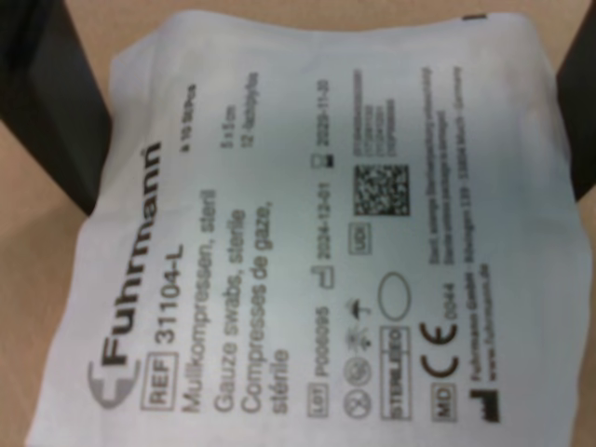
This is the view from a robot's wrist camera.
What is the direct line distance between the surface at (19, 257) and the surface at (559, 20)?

around 15.0 centimeters

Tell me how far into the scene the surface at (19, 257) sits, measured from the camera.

around 11.9 centimeters

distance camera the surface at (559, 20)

around 16.1 centimeters

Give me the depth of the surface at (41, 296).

around 11.5 centimeters

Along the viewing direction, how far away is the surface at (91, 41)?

around 14.2 centimeters

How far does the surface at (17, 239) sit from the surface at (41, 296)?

around 1.4 centimeters

